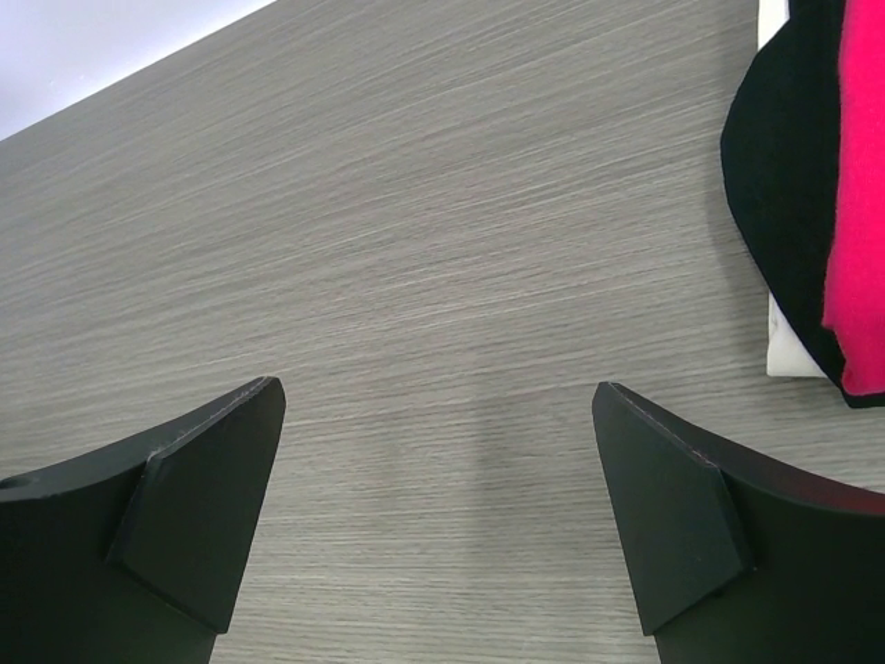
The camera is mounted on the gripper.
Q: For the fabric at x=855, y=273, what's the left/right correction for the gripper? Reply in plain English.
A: That's 4.4 inches to the right.
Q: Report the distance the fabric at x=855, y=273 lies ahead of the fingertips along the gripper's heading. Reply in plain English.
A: Approximately 0.8 inches.
